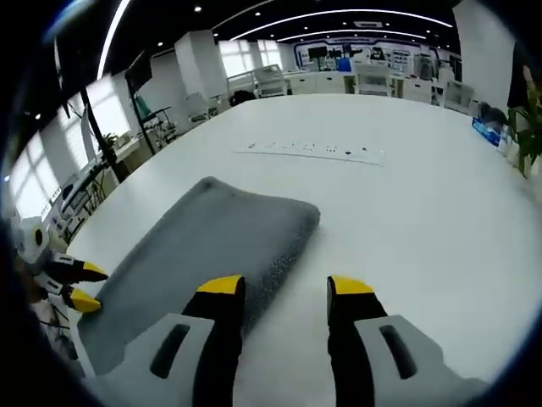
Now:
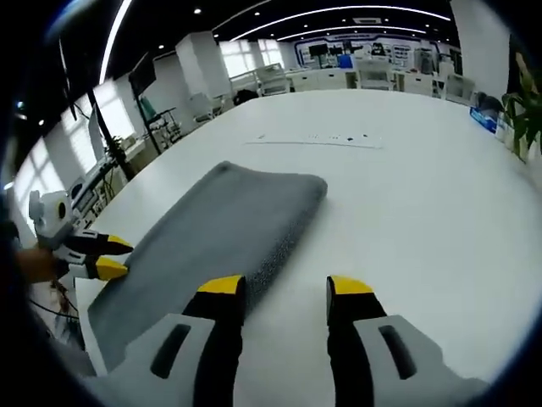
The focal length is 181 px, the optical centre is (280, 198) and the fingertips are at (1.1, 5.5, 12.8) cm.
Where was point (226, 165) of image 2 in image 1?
[210, 182]
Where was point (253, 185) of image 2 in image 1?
[240, 206]
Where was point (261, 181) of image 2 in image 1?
[248, 203]
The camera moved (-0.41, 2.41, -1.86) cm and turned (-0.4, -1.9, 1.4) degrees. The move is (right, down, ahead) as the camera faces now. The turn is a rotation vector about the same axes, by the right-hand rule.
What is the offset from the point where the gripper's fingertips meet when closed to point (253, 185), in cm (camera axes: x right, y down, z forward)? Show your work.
In image 1: (240, 206)
Lens distortion: small
With the camera's turn undone = (240, 206) rotated by (0.4, 1.9, -1.4) degrees = (246, 206)
Shift in y = 206 − 185 = 21 px
Pixels from centre = 206 − 198 = 8 px
Depth = (focal length × move down − pixels from centre × move ahead) ÷ shift = (181 × 2.41 − 8 × (-1.86)) ÷ 21 = (436.21 − (-14.88)) ÷ 21 = 451.09 ÷ 21 = 21.5 cm
Right of the camera = (x − centre x) × depth ÷ focal length = (253 − 280) × 21.5 ÷ 181 = -3.2 cm
Down from the camera = (y − centre y) × depth ÷ focal length = (185 − 198) × 21.5 ÷ 181 = -1.5 cm
Offset = (right, down, depth) − fingertips = (-3.2, -1.5, 21.5) − (1.1, 5.5, 12.8) = (-4.3, -7.0, 8.7) cm
Between the fingers? no
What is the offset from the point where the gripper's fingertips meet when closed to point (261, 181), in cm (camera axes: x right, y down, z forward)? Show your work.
In image 1: (248, 203)
Lens distortion: small
With the camera's turn undone = (248, 203) rotated by (0.4, 1.9, -1.4) degrees = (254, 202)
Shift in y = 202 − 181 = 21 px
Pixels from centre = 202 − 198 = 4 px
Depth = (focal length × move down − pixels from centre × move ahead) ÷ shift = (181 × 2.41 − 4 × (-1.86)) ÷ 21 = (436.21 − (-7.44)) ÷ 21 = 443.65 ÷ 21 = 21.1 cm
Right of the camera = (x − centre x) × depth ÷ focal length = (261 − 280) × 21.1 ÷ 181 = -2.2 cm
Down from the camera = (y − centre y) × depth ÷ focal length = (181 − 198) × 21.1 ÷ 181 = -2.0 cm
Offset = (right, down, depth) − fingertips = (-2.2, -2.0, 21.1) − (1.1, 5.5, 12.8) = (-3.3, -7.5, 8.3) cm
Between the fingers? no
